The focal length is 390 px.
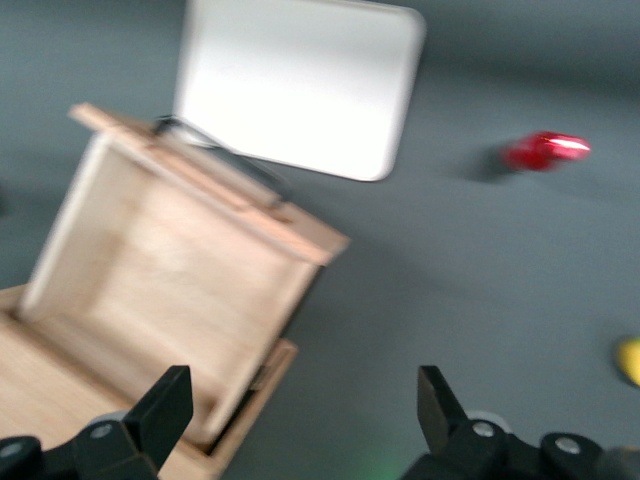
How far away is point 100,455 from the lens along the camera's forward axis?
85 mm

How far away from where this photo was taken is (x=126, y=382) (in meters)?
0.478

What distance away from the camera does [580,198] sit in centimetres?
60.0

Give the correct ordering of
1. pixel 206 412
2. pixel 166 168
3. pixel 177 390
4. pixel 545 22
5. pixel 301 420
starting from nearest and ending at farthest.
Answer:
pixel 177 390 < pixel 166 168 < pixel 206 412 < pixel 545 22 < pixel 301 420

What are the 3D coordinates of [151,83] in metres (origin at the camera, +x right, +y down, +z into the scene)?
(-0.313, -0.285, 0.693)

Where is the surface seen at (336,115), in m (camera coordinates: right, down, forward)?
(0.020, -0.209, 0.642)

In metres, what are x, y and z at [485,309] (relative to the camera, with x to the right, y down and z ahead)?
(0.273, 0.117, 0.651)

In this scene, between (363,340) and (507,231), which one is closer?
(507,231)

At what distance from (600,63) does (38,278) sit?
83.1 centimetres

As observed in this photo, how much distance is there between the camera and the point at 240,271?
0.485 metres

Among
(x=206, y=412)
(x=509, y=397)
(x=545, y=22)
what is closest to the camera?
(x=206, y=412)

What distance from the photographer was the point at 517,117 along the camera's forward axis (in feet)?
1.963

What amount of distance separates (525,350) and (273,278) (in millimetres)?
462

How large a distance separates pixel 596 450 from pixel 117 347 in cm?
55.9

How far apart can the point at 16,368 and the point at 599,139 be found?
0.836 metres

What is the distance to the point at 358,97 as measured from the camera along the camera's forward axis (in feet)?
2.072

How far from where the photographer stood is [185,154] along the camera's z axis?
0.437 m

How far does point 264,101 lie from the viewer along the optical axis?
0.659 metres

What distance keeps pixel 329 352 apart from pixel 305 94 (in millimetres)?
459

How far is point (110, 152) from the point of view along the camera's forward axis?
441 mm

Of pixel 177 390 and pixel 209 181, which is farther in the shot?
pixel 209 181

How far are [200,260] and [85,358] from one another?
7.28 inches
